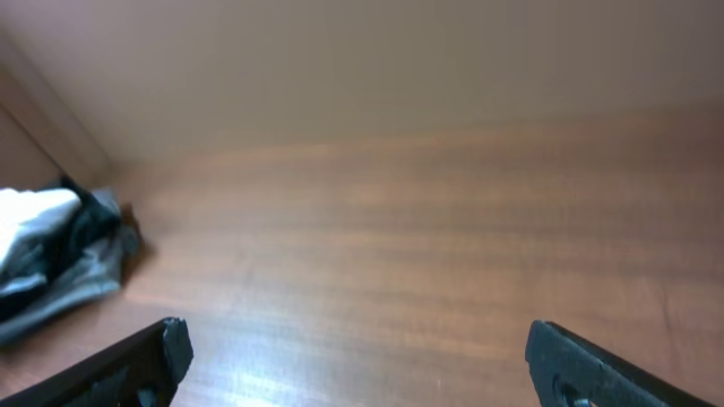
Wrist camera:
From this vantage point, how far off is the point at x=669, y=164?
42.2 cm, roughly.

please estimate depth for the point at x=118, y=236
I'd estimate 58.0 cm.

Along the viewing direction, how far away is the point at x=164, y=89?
That's 73.2 cm.

